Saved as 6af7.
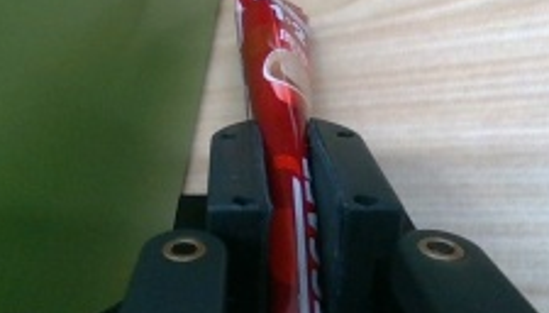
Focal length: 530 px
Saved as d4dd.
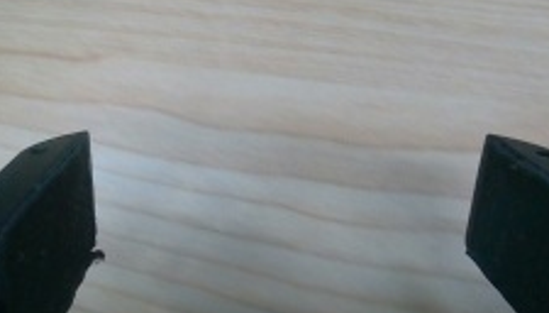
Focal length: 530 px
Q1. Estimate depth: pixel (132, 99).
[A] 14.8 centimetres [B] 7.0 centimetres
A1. A

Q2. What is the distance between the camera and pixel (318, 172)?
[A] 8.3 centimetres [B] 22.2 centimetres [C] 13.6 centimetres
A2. C

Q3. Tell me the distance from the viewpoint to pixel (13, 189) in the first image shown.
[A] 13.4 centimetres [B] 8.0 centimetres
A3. B

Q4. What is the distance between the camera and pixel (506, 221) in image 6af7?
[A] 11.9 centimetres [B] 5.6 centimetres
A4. A

